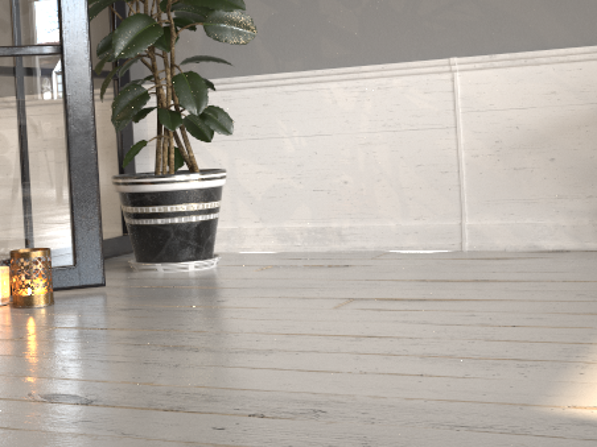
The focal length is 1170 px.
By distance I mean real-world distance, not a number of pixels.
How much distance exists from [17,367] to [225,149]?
6.55ft

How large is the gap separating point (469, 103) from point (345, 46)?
1.46 feet

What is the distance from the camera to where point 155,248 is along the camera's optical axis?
350cm

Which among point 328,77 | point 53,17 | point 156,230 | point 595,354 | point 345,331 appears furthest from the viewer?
point 328,77

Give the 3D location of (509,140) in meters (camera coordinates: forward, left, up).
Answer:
(3.66, -0.64, 0.26)

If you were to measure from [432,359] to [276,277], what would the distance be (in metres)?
1.23

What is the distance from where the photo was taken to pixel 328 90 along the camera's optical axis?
12.7 feet

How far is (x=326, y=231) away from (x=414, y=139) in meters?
0.42

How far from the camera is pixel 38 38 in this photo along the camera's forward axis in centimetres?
305

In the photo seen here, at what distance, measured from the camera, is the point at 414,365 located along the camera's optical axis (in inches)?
78.8

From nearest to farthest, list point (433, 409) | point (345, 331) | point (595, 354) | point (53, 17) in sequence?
point (433, 409) → point (595, 354) → point (345, 331) → point (53, 17)

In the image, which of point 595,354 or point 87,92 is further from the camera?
point 87,92

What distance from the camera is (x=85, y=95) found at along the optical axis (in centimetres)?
309

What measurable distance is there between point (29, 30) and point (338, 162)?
4.03 feet

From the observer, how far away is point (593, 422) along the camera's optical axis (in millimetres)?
1603

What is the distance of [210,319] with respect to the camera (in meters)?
2.57

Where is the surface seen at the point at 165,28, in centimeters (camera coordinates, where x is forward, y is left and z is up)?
(351, 40, 59)

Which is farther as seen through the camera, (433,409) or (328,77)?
(328,77)

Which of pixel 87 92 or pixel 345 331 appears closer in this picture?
pixel 345 331

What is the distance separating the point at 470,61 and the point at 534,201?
47 centimetres

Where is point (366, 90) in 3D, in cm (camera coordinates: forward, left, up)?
(382, -22, 43)

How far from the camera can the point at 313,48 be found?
3.87 m

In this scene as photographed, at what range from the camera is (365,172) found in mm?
3844
